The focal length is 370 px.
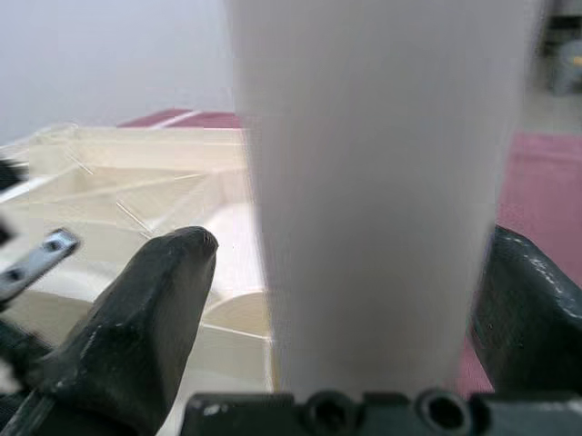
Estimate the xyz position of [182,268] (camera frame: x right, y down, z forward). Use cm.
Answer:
(-2.2, 1.1, 7.4)

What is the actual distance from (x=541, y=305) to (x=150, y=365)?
0.068 m

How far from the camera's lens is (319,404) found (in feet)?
0.178

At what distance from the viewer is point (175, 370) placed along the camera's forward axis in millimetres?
70

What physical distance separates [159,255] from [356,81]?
0.051m

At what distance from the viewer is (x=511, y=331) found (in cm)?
6.8

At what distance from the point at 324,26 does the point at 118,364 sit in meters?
0.059

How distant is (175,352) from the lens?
7.0 cm

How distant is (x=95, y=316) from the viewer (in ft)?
0.203

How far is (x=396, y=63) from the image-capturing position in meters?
0.050

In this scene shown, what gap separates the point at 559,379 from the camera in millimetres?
60

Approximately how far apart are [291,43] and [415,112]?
21 millimetres

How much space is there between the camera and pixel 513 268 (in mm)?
70

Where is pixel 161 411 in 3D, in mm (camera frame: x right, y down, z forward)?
(-23, 36, 65)

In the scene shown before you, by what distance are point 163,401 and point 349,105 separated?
0.060 metres

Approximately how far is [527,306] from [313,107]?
0.170 feet

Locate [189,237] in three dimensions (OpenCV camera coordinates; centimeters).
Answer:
(-2.5, 0.6, 8.8)

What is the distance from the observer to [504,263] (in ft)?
0.236
